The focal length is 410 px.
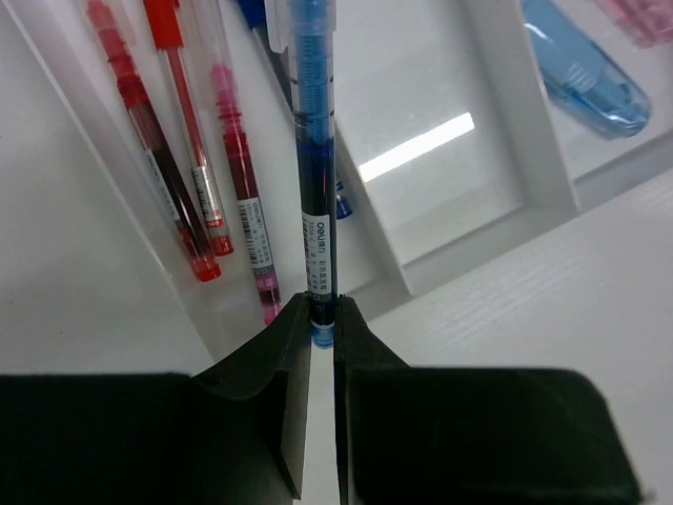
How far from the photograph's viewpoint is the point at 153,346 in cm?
18.7

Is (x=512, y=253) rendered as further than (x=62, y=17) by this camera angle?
Yes

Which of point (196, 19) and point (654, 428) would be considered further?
point (654, 428)

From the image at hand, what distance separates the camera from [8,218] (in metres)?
0.17

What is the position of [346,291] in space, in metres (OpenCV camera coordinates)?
(0.003, 0.018, 0.194)

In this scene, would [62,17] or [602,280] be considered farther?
[602,280]

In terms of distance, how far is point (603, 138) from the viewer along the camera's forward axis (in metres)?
0.20

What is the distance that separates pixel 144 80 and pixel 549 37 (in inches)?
6.70

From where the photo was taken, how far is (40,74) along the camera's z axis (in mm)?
160

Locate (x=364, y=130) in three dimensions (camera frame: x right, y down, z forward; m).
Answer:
(0.010, -0.053, 0.181)

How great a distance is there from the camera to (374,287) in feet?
0.63

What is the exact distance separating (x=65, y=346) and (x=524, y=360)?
22.6cm

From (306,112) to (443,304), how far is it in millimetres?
140

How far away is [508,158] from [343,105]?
8.2 cm

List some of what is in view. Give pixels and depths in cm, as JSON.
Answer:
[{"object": "blue pen", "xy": [312, 147], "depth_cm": 10.0}, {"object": "pink pen", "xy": [241, 205], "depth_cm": 17.4}, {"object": "blue highlighter", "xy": [584, 68], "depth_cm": 18.0}]

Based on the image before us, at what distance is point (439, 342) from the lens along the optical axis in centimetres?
21.1

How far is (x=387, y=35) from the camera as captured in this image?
0.17 meters

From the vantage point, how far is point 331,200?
0.362 ft
